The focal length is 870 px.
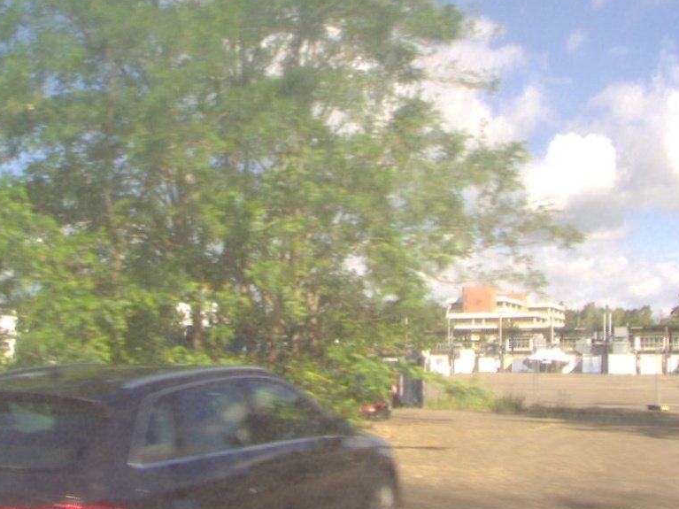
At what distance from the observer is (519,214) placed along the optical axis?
15399 mm

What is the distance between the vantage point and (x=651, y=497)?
28.6 feet

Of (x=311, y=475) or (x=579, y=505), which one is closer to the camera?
(x=311, y=475)

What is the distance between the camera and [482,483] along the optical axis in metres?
9.24

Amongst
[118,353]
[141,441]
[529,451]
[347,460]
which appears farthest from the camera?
[529,451]

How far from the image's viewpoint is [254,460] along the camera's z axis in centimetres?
447

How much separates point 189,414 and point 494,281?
10.5m

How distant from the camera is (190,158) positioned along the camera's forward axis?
9162mm

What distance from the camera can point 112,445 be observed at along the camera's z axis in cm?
366

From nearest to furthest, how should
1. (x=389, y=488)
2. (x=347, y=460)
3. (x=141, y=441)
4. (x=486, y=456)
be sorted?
(x=141, y=441)
(x=347, y=460)
(x=389, y=488)
(x=486, y=456)

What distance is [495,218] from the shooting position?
15.2m

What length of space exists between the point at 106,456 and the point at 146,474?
8.7 inches

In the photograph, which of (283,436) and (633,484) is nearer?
(283,436)

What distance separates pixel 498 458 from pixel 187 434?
7.66m

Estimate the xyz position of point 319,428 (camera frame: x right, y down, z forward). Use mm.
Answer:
(-134, 1077, 5558)

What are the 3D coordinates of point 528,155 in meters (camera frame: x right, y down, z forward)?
(2.28, -1.15, 11.39)

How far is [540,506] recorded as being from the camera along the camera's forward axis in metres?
8.04

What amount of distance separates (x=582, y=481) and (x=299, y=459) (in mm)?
5477

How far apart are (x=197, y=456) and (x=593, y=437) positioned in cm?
1130

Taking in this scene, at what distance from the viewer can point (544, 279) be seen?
15.8m

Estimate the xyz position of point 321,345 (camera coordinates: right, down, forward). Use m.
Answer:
(-0.36, 1.70, 16.78)

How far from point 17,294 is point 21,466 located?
18.1ft

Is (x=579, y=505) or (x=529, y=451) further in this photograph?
(x=529, y=451)
